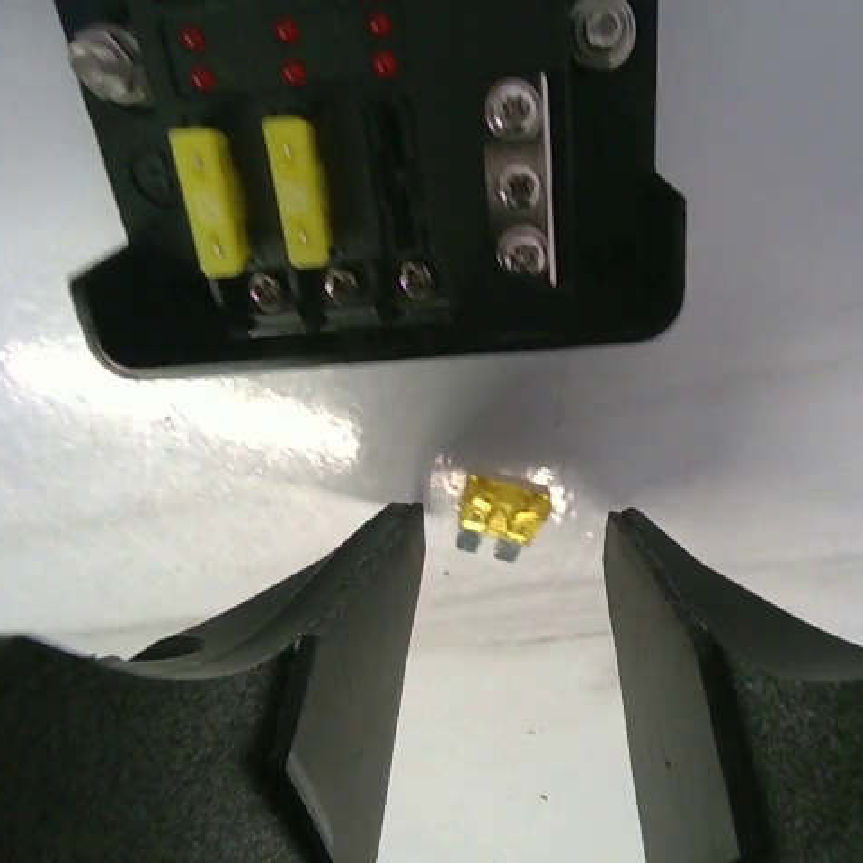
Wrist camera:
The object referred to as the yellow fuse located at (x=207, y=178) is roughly 2 centimetres long.
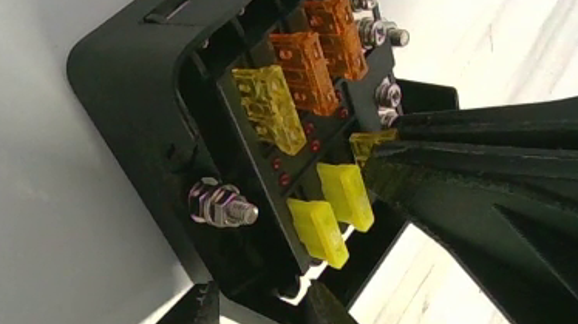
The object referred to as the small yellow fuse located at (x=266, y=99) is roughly 2 centimetres long.
